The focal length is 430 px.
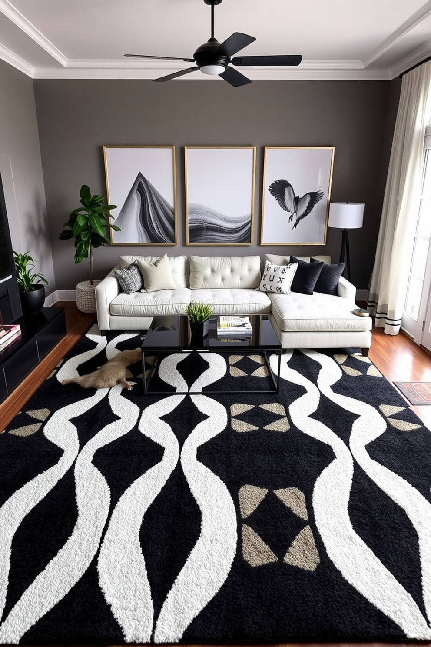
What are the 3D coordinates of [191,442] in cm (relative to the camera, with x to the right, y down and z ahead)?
(-15, 77, 273)

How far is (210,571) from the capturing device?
1842 millimetres

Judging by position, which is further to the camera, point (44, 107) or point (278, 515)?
point (44, 107)

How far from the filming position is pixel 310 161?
17.1 feet

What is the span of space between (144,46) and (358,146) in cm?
272

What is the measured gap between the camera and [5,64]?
14.2 ft

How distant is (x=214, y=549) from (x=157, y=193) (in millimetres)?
4326

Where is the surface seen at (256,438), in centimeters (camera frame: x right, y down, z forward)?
(27, 75, 278)

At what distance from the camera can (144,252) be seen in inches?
218

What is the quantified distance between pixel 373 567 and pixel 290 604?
1.39ft

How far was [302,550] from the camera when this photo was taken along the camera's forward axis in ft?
6.37

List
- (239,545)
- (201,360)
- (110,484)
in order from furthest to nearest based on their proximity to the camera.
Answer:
(201,360)
(110,484)
(239,545)

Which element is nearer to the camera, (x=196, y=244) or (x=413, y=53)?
(x=413, y=53)

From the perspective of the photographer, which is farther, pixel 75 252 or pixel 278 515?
pixel 75 252

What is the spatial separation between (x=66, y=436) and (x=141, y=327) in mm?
1915

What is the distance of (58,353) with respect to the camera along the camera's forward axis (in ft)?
13.6

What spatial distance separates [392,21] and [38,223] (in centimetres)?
422

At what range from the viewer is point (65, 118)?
510cm

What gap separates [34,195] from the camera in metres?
5.09

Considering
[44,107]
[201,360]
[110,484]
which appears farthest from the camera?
[44,107]

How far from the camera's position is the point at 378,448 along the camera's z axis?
2.67 meters

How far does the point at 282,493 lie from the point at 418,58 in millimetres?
4406

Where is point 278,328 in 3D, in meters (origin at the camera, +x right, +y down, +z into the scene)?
(0.62, 0.05, 4.14)
